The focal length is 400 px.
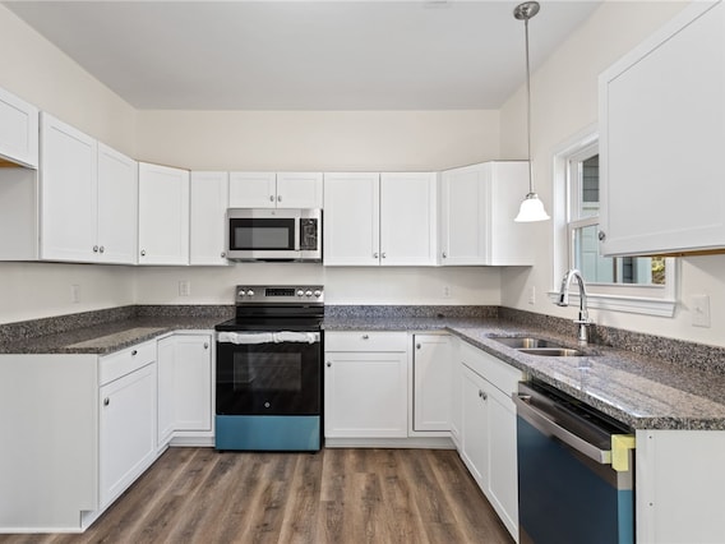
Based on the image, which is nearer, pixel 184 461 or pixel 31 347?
pixel 31 347

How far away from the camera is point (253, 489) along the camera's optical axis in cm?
234

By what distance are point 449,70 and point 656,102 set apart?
5.81 feet

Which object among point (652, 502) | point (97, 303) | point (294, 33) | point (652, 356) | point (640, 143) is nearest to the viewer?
point (652, 502)

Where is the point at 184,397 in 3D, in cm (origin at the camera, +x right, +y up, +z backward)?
(-130, -91, -284)

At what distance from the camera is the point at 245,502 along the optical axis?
7.23 feet

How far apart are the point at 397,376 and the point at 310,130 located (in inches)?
85.5

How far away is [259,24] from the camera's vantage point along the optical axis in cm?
223

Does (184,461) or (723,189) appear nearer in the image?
(723,189)

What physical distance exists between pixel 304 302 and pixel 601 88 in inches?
98.0

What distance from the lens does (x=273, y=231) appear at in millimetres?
3125

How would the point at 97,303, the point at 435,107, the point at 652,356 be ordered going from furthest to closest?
the point at 435,107 > the point at 97,303 > the point at 652,356

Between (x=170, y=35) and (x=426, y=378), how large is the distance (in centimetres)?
275

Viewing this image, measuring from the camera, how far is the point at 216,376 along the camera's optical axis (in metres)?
2.82

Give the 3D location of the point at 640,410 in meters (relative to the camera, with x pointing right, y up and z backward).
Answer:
(0.74, -0.37, -1.11)

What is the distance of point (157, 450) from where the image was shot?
2599mm

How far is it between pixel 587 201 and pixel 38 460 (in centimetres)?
335

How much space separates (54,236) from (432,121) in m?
2.90

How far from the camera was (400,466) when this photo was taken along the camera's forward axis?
2663 millimetres

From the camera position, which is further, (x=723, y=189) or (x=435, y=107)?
(x=435, y=107)

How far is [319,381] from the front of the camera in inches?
111

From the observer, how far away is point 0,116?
1671mm

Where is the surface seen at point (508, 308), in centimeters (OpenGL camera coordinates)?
(118, -30, -332)
